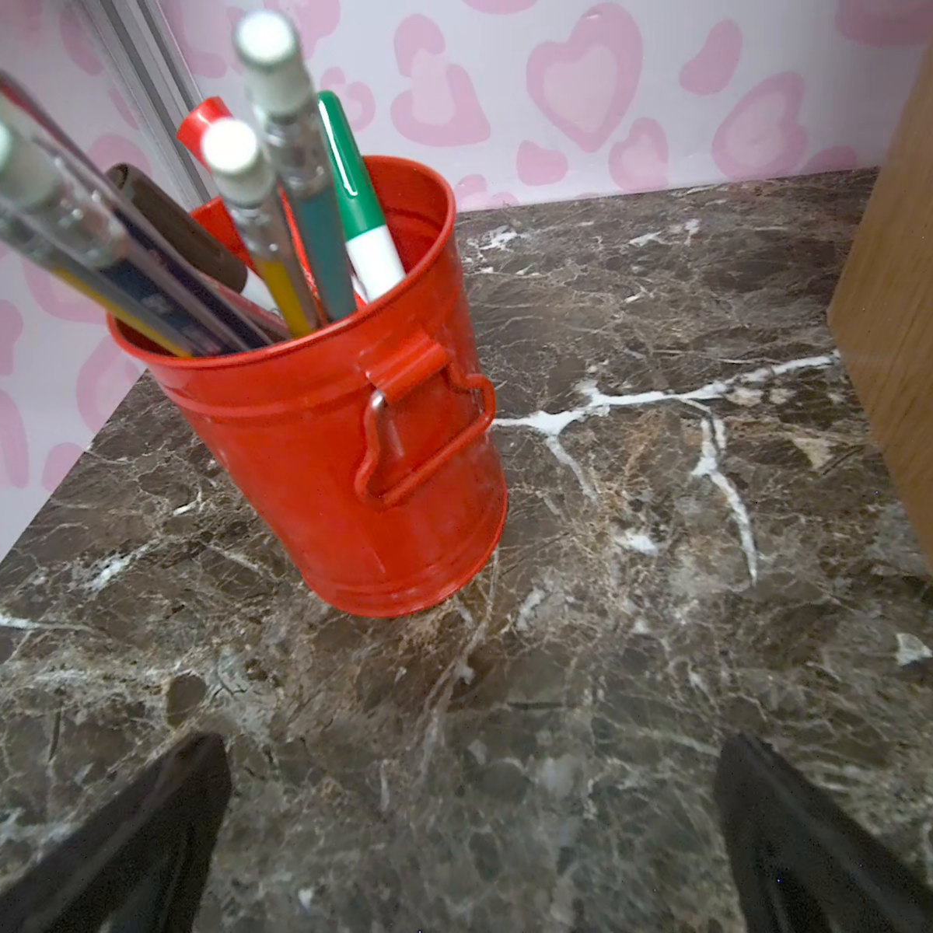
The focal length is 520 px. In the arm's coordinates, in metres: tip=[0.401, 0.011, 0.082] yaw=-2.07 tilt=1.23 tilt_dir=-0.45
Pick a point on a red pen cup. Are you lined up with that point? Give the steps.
Red pen cup: pixel (342, 422)
Spot straight below the gripper: (502, 839)
Offset right in the image ~ -0.027 m
Offset up in the image ~ 0.062 m
Image right, in the arm's axes = (cos(yaw), sin(yaw)) = (cos(-2.07), sin(-2.07)) = (-0.479, -0.878)
Image up, in the arm's axes = (-sin(yaw), cos(yaw)) = (0.878, -0.479)
Move = offset right * image right + offset up * image up = -0.027 * (-0.479, -0.878) + 0.062 * (0.878, -0.479) = (0.067, -0.006) m
New position = tip + move = (0.401, 0.011) + (0.067, -0.006) = (0.468, 0.005) m
Length of the move = sqrt(0.067**2 + (-0.006)**2) = 0.067 m
Lined up (within 0.02 m)? 0.067 >= 0.02, so no
